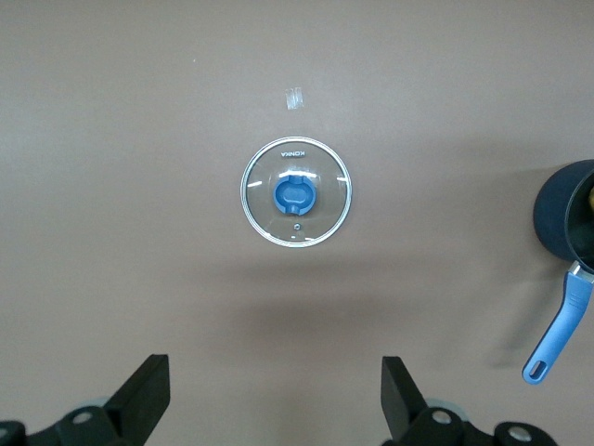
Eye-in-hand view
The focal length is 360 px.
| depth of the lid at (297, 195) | 0.526 meters. |
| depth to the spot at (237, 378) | 0.614 meters. |
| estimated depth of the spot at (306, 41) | 0.528 meters. |
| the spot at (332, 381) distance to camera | 0.607 meters. |
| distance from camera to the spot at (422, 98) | 0.534 meters. |
